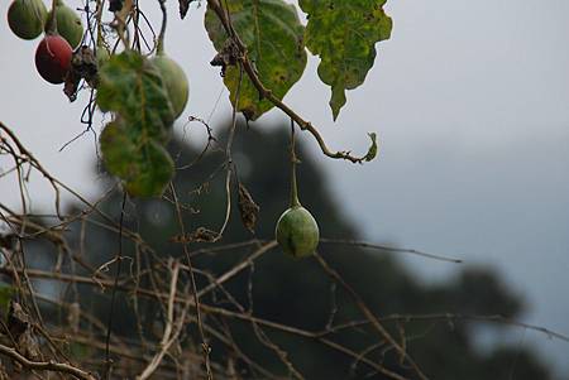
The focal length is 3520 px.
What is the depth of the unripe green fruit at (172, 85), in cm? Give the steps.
Endpoints: (156, 55), (180, 115)
Physical span ≈ 6.5 cm
Span in pixels = √((180 − 156)² + (115 − 55)²) = 65 px
Distance = focal length × physical span ÷ span in pixels = 3520 × 6.5 ÷ 65 = 352.0 cm
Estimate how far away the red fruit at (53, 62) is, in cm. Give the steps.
Endpoints: (53, 34), (53, 84)
Physical span ≈ 5.3 cm
Span in pixels = 84 − 34 = 50 px
Distance = focal length × physical span ÷ span in pixels = 3520 × 5.3 ÷ 50 = 373.1 cm
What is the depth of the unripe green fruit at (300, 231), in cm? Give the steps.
Endpoints: (297, 206), (297, 257)
Physical span ≈ 5.7 cm
Span in pixels = 257 − 206 = 51 px
Distance = focal length × physical span ÷ span in pixels = 3520 × 5.7 ÷ 51 = 393.4 cm
